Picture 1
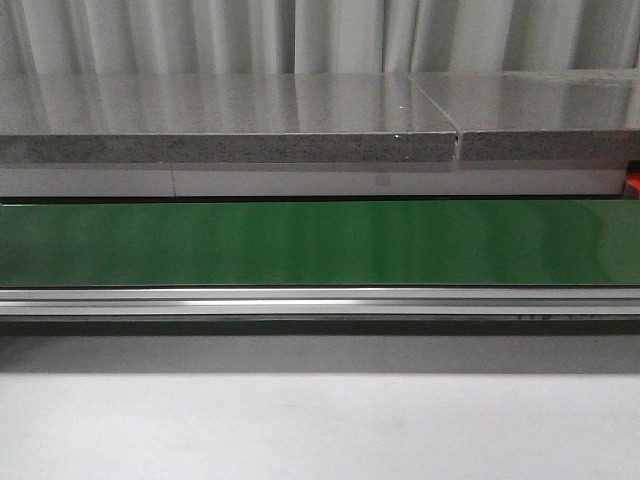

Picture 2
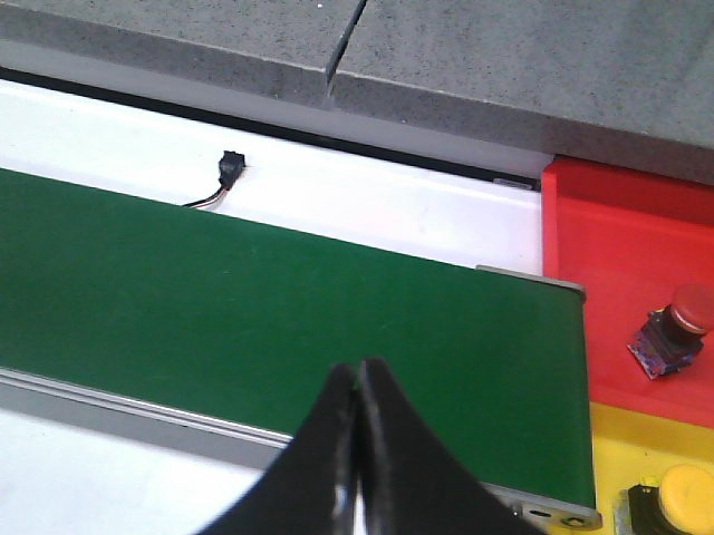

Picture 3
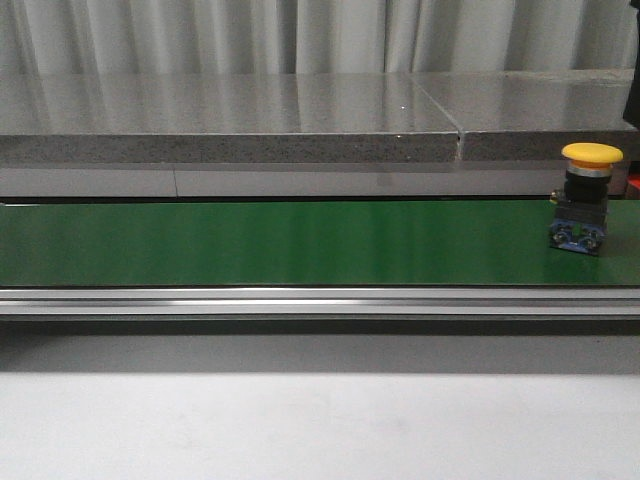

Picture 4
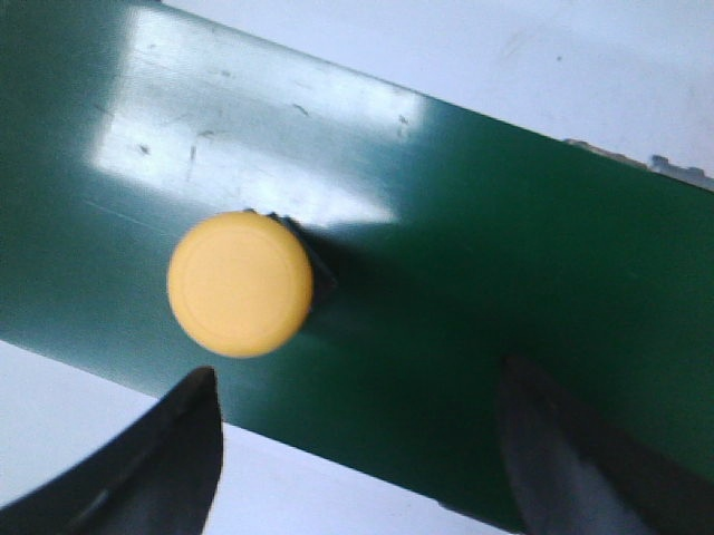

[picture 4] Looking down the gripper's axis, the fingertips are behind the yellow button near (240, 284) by 32 millimeters.
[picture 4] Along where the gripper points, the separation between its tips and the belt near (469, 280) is 100 millimeters.
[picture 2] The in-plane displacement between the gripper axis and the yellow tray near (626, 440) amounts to 188 millimeters right and 190 millimeters down.
